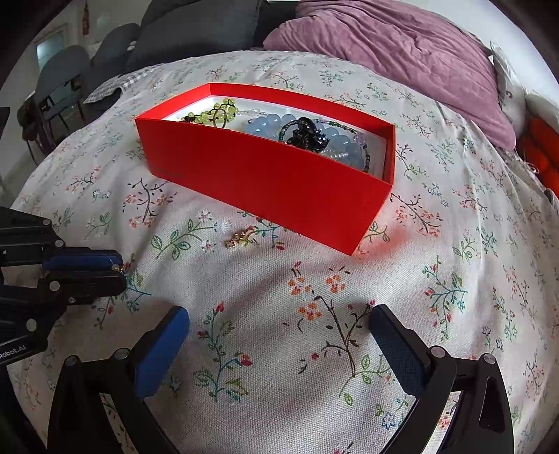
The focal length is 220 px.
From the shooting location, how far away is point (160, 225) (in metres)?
0.130

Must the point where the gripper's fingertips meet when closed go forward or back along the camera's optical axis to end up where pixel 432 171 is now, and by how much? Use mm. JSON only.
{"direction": "forward", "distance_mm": 56}

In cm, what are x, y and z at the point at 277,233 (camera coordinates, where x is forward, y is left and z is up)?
(13.1, 0.2, 0.8)

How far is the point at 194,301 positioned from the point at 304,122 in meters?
0.122

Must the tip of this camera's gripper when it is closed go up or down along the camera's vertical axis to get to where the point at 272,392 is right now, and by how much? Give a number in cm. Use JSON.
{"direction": "down", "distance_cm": 2.9}

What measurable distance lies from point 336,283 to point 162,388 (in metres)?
0.108

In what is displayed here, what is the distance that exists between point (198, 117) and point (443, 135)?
1.092 ft

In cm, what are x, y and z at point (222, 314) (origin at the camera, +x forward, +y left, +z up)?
(10.3, 3.0, -3.5)

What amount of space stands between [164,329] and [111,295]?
2.30 inches

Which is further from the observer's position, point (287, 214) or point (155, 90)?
point (155, 90)

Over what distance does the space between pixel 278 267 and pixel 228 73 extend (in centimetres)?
40.2

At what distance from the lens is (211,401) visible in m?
0.076

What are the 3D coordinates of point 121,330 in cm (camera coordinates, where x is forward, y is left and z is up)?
(9.1, 9.1, -4.8)

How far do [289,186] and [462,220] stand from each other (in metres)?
0.173

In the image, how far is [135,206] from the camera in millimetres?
136

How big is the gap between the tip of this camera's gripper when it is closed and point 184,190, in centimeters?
10.8

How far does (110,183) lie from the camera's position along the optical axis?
14.9cm

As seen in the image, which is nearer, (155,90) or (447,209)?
(447,209)

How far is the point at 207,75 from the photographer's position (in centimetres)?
32.0

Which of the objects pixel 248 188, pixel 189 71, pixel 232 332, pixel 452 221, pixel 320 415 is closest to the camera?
pixel 320 415

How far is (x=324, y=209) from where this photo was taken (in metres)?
0.109

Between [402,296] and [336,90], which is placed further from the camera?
[336,90]

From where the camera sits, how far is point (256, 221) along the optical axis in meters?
0.135

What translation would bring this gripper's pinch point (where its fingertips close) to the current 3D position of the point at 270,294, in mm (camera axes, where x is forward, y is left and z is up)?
(-21, 6, 11)

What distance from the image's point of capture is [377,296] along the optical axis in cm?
10.8

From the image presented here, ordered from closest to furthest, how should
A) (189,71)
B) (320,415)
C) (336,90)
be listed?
(320,415)
(336,90)
(189,71)

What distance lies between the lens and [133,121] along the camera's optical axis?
21.7 centimetres
